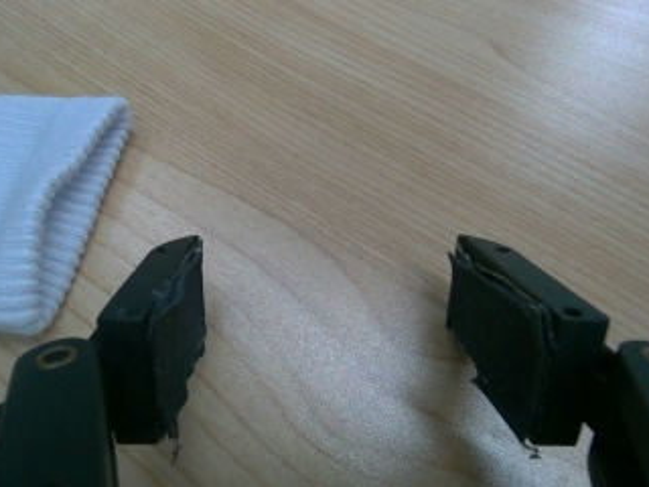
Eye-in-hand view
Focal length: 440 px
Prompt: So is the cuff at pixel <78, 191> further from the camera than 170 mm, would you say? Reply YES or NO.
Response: NO.

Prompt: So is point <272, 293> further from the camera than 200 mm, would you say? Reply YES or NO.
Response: NO.

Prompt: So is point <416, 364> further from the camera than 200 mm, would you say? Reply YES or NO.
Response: NO.

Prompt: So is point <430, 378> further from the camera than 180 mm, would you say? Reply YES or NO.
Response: NO.

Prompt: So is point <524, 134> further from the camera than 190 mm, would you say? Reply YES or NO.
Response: NO.

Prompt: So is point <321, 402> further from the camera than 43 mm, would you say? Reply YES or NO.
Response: YES.

